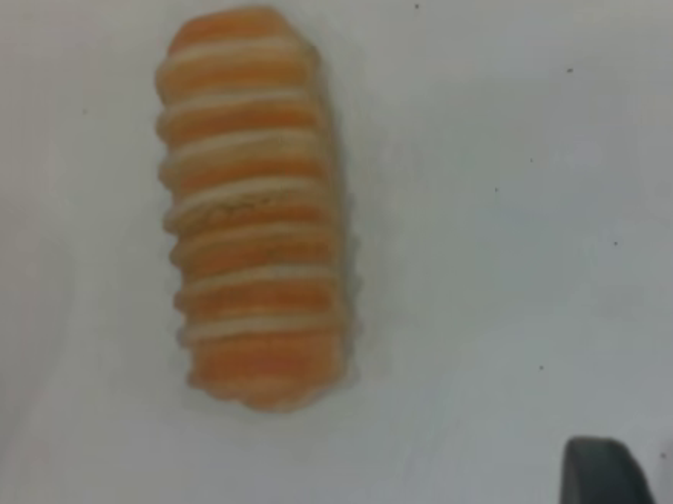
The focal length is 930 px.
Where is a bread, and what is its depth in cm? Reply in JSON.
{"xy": [249, 167], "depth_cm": 31.8}
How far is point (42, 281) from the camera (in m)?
0.377
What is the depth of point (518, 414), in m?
0.313
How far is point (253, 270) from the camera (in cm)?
30.7
